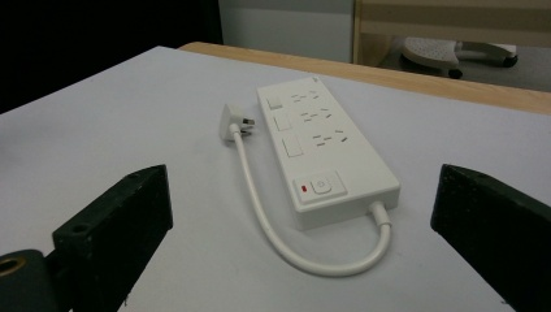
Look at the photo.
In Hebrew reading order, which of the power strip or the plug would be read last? the plug
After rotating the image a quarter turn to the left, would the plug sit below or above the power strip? below
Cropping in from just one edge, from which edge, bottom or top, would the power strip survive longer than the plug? top
